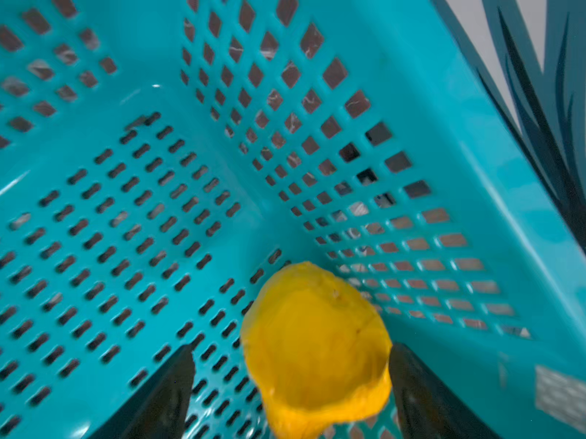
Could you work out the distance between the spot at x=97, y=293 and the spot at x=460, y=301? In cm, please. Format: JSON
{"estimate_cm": 17.3}
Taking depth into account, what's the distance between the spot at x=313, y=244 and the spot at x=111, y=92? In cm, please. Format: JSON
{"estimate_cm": 12.8}
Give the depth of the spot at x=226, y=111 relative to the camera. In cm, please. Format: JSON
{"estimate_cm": 12.1}
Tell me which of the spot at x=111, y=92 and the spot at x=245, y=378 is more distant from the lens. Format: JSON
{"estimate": "spot at x=245, y=378"}
